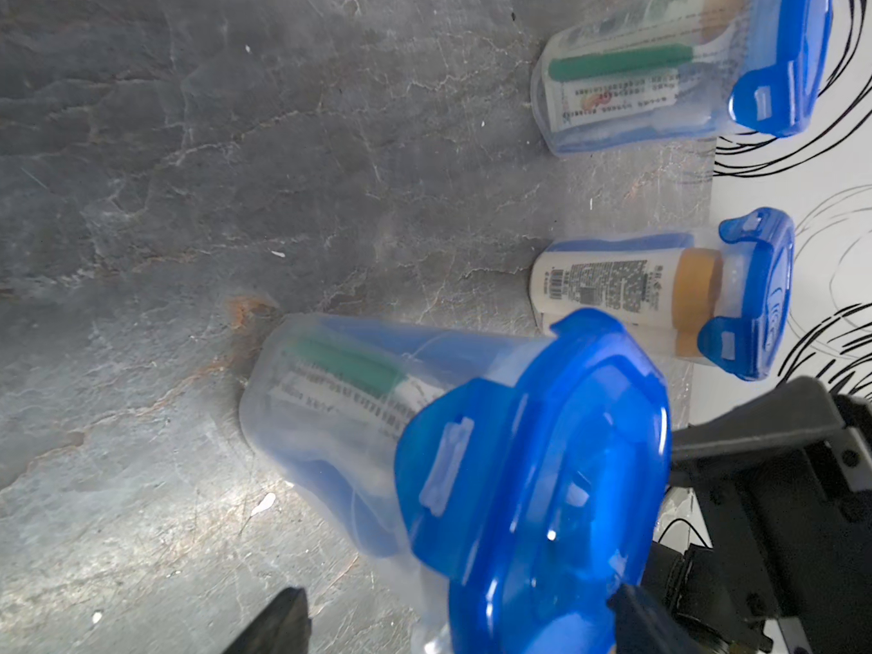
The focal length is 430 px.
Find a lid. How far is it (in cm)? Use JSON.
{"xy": [533, 501], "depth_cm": 8.6}
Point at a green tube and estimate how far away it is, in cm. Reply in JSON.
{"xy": [620, 65], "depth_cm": 24.5}
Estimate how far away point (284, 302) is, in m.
0.190
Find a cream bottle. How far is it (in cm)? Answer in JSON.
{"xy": [613, 288], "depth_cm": 27.1}
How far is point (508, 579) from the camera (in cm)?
8.4
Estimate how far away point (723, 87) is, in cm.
21.8
